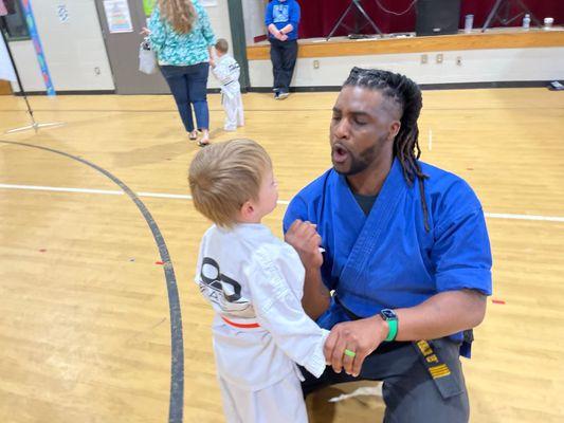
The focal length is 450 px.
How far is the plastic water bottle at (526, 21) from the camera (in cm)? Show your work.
Endpoints: (527, 13), (525, 29)
Real size ~ 20.4 cm
Apparent size = sqrt((527 - 525)**2 + (29 - 13)**2) = 16 px
Depth = focal length * real size / apparent size = 450 * 20.4 / 16 = 573.8 cm
